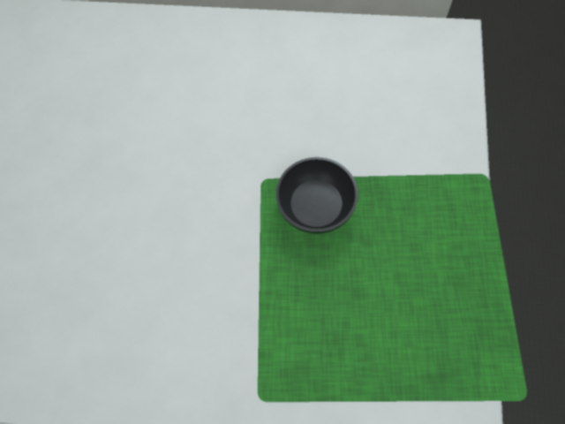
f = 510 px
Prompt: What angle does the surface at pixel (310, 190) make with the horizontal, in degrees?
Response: 0

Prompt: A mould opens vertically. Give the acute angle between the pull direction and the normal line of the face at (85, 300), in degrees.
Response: 0

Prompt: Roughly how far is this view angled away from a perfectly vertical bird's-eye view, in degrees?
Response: 23

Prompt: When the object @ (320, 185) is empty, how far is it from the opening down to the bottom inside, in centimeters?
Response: 2.7

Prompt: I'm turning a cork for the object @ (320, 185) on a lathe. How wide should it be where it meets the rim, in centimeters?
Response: 8.6

